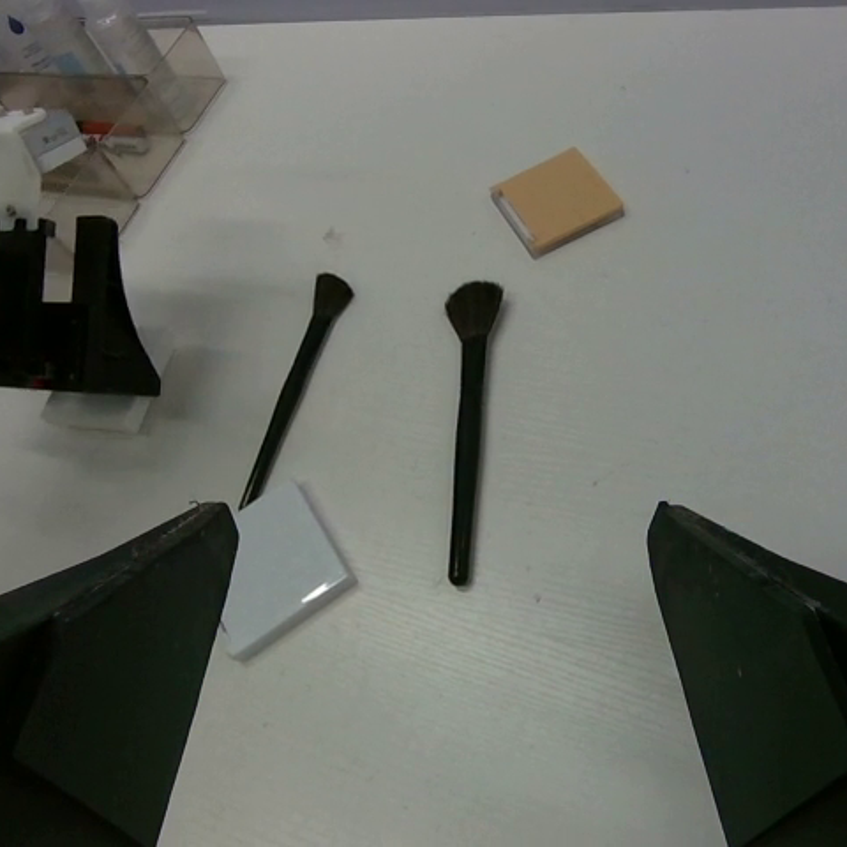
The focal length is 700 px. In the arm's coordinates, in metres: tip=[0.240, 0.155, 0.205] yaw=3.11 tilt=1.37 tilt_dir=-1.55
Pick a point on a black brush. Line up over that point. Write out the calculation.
Black brush: at (472, 307)
Going straight down, the gripper lands at: (546, 674)
Error right in the picture ≈ -0.030 m
Error up in the picture ≈ 0.213 m
Picture right, in the arm's axes = (cos(yaw), sin(yaw)) = (cos(3.11), sin(3.11)) = (-1.000, 0.032)
Picture up, in the arm's axes = (-sin(yaw), cos(yaw)) = (-0.032, -1.000)
Move = error right × picture right + error up × picture up = -0.030 × (-1.000, 0.032) + 0.213 × (-0.032, -1.000) = (0.023, -0.214) m
Target = tip + move = (0.240, 0.155) + (0.023, -0.214) = (0.263, -0.059) m
Distance to move = √(0.023² + (-0.214)²) = 0.215 m
Lined up already (within 0.02 m)? 0.215 ≥ 0.02, so no
